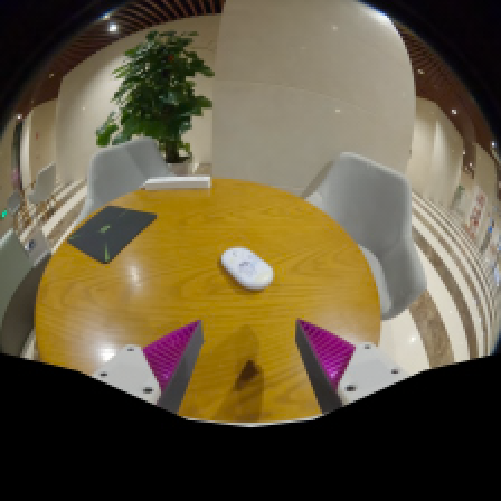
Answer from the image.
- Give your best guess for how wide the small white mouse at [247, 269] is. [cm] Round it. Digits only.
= 5
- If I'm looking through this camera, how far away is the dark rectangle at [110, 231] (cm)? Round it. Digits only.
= 41
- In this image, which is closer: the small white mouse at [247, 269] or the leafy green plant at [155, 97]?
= small white mouse
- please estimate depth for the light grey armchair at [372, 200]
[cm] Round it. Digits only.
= 90
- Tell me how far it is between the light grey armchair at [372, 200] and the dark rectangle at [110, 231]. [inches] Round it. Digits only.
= 46
